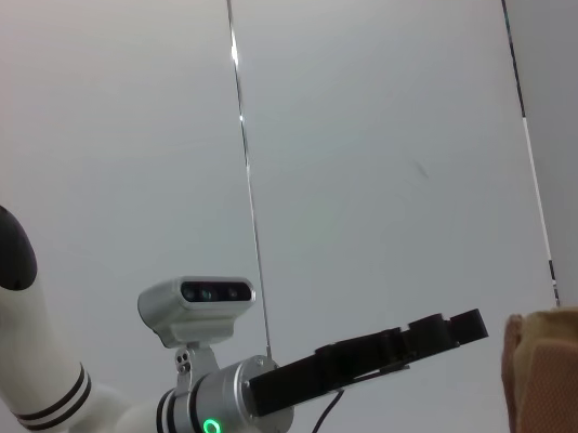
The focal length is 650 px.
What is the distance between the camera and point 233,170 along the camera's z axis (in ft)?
3.085

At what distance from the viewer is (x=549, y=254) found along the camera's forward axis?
38.95 inches

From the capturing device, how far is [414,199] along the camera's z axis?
38.33 inches

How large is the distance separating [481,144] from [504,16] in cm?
21.1

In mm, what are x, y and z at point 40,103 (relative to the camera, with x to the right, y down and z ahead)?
(-343, -156, 920)

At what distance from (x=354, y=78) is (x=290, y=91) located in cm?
9.9

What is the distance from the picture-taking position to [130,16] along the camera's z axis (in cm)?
94.9

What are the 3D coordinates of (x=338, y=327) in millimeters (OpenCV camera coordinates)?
(70, 159, 932)

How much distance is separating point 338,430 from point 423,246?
29.1cm

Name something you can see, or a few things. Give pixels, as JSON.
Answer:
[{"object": "bag", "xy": [570, 394]}]

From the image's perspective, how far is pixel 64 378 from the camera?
21.81 inches

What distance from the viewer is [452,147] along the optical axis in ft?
3.256

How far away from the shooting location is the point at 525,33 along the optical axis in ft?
3.264

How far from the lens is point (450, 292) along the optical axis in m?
0.963

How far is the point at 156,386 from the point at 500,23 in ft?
2.470
